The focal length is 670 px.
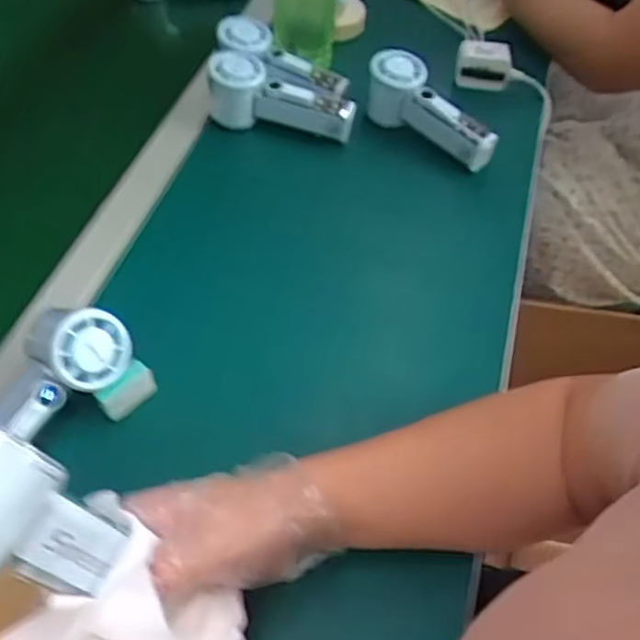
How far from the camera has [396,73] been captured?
691 mm

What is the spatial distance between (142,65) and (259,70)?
430 mm

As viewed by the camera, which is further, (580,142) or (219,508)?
(580,142)

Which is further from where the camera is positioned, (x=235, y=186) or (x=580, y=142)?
(x=580, y=142)

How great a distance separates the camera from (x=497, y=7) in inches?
36.13

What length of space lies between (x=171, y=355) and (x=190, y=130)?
0.284m

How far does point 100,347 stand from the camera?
0.473m

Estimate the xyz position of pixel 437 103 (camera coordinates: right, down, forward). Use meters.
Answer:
(0.120, -0.221, 0.685)

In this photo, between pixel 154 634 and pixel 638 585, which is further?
pixel 154 634

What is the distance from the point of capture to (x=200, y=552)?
333 mm

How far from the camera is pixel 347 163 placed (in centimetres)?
72.3

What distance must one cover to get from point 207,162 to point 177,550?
47.9cm

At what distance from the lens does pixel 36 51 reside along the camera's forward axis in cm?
105.4

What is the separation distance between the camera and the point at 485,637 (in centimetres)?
30.5

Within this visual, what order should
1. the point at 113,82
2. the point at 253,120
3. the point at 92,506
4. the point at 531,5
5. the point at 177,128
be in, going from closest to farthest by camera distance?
the point at 92,506 < the point at 253,120 < the point at 177,128 < the point at 531,5 < the point at 113,82

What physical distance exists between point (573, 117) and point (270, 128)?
503 millimetres

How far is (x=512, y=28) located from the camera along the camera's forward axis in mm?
885

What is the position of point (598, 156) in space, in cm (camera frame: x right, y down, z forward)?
(38.6, -22.6, 92.9)

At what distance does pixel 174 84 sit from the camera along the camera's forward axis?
41.70 inches

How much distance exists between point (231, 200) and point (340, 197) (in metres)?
0.123

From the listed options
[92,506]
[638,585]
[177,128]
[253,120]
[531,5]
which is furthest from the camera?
[531,5]

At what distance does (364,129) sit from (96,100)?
605 millimetres

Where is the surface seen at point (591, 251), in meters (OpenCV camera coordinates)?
(0.376, -0.095, 0.926)
